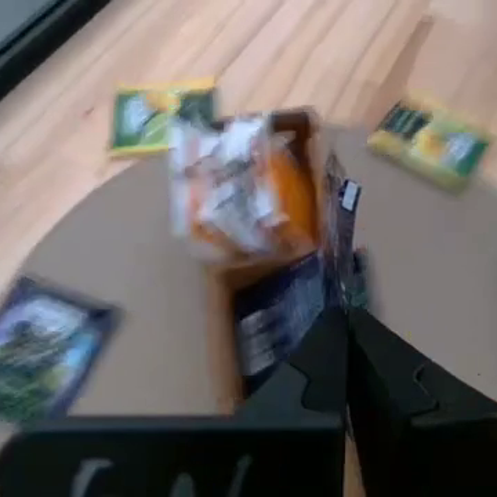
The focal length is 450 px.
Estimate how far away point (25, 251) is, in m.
0.280
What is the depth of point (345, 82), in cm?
35.4
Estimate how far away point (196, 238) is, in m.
0.214
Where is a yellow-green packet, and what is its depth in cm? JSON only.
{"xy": [145, 105], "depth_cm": 33.1}
